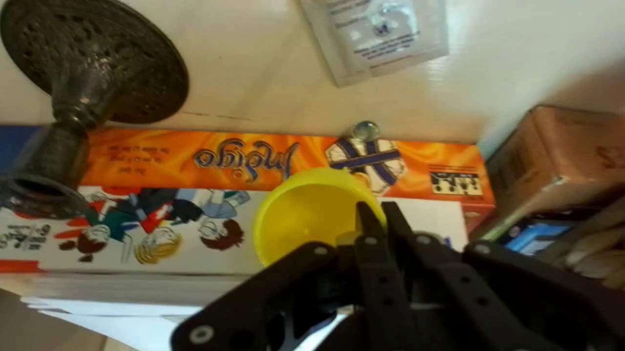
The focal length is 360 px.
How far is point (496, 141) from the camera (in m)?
0.26
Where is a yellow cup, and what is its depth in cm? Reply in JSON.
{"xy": [312, 219], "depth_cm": 18.6}
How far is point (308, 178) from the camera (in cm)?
16.2
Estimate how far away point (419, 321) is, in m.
0.09
